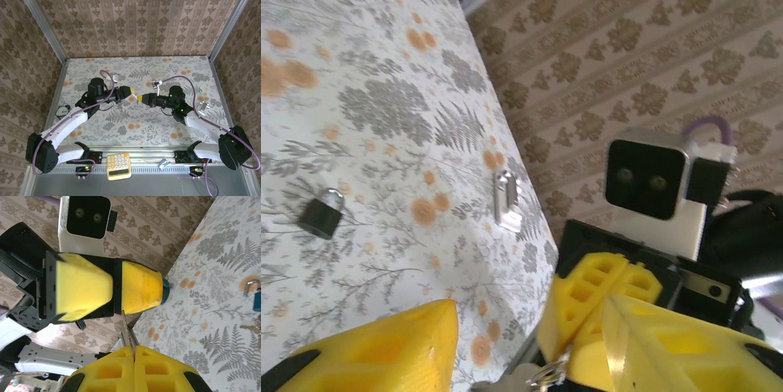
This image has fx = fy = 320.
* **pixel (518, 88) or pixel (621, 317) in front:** pixel (621, 317)
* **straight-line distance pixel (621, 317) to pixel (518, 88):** 74 centimetres
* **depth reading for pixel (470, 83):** 64 centimetres
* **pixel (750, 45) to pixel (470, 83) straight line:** 52 centimetres
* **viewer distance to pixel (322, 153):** 33 centimetres
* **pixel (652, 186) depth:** 17 centimetres
